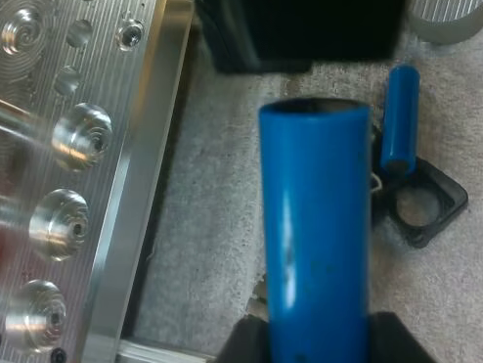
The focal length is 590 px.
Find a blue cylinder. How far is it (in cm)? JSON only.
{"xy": [400, 125], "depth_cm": 31.1}
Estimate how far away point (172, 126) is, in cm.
39.4
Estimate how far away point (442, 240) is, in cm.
31.4
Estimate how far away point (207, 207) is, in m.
0.372
